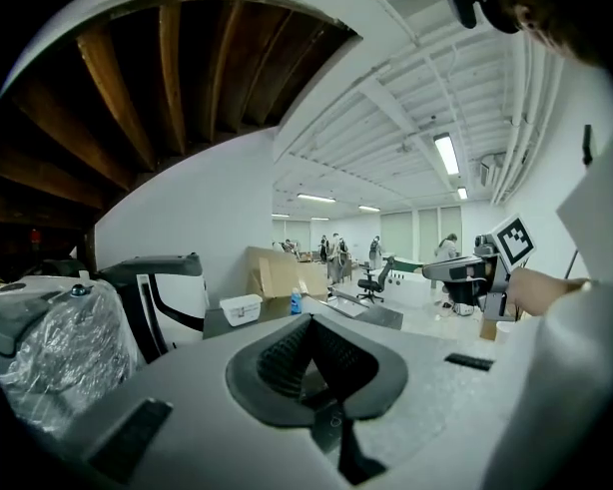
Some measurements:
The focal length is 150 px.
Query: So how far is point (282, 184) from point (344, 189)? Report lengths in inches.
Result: 65 in
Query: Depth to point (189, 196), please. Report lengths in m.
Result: 1.07 m
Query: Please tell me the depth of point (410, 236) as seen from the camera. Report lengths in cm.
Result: 500 cm
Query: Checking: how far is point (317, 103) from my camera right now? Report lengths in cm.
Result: 99 cm
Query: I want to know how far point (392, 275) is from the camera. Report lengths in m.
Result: 3.22 m
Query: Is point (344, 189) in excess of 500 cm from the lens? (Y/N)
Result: N
